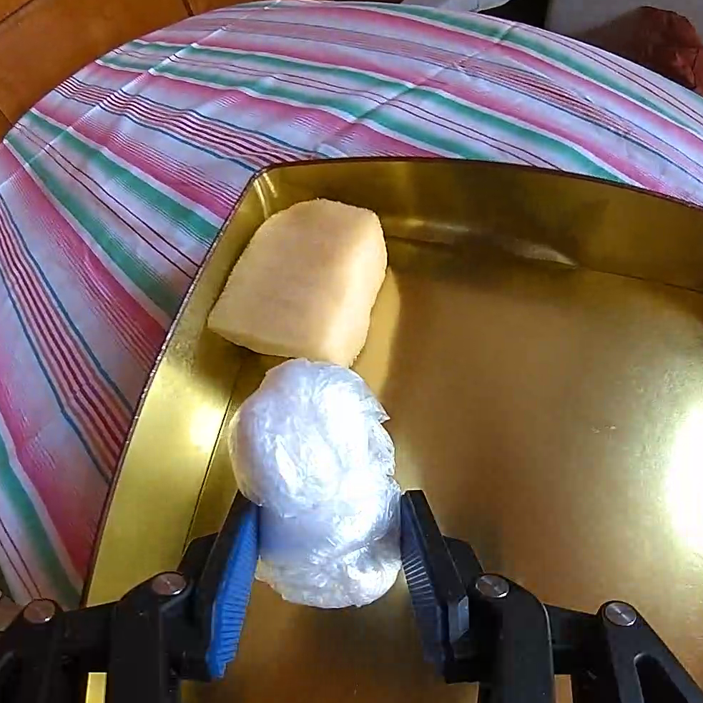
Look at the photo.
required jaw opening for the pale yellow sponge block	5.6 centimeters.
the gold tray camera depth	15.6 centimeters.
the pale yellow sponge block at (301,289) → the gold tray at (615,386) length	13.4 centimeters.
